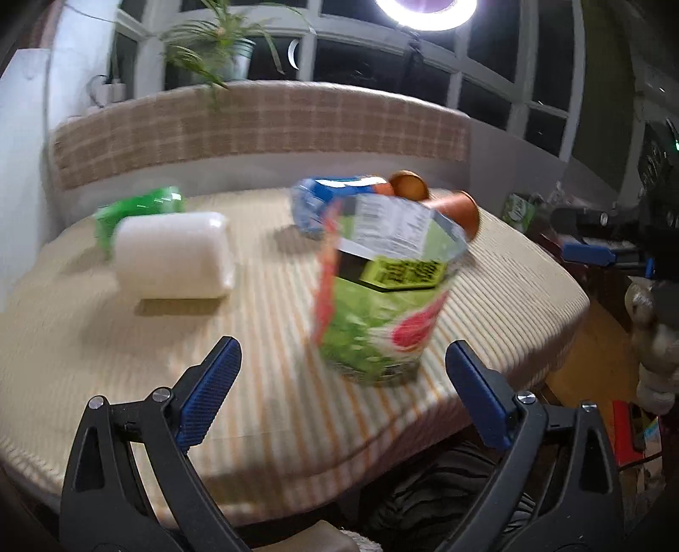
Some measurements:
Does the photo show a white cup? Return a boolean.
True
